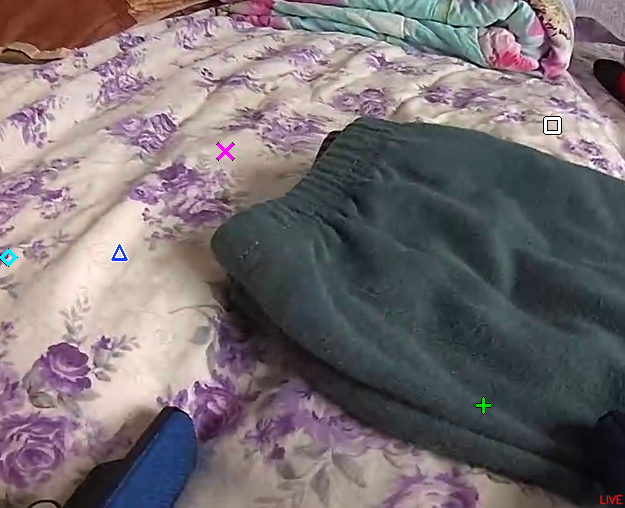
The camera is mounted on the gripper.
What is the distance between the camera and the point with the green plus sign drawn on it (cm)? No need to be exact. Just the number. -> 10
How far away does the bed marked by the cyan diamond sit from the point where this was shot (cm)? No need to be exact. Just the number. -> 14
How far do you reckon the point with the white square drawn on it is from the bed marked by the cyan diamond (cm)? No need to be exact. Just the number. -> 32
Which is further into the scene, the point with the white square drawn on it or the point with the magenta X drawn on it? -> point with the white square drawn on it
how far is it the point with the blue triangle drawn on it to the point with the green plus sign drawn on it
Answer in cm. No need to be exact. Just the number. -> 12
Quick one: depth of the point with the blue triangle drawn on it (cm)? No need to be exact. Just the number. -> 14
